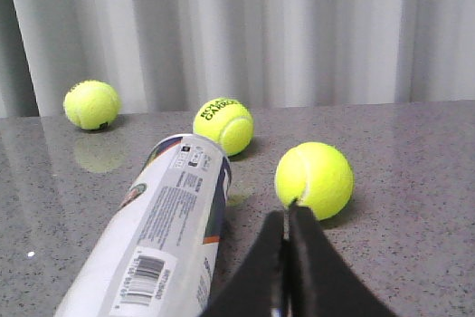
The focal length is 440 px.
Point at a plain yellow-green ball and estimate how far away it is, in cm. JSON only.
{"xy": [314, 180], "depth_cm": 35.8}
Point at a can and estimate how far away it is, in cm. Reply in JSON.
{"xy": [154, 248], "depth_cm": 24.4}
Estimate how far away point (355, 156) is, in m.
0.508
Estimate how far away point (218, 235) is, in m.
0.301
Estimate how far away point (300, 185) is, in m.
0.360
